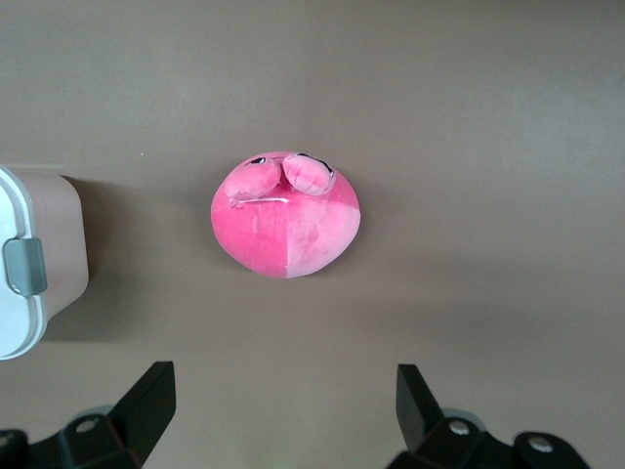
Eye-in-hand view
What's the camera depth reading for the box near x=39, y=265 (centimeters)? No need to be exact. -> 41cm
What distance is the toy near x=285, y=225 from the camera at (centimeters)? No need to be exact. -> 40cm
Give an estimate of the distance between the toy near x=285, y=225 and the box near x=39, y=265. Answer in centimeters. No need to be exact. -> 28cm
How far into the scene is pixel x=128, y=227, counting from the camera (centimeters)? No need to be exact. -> 56cm
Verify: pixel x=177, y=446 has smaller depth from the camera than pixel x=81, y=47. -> no
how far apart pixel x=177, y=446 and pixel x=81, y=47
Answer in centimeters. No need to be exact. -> 64cm
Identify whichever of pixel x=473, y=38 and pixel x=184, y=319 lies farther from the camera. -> pixel x=184, y=319
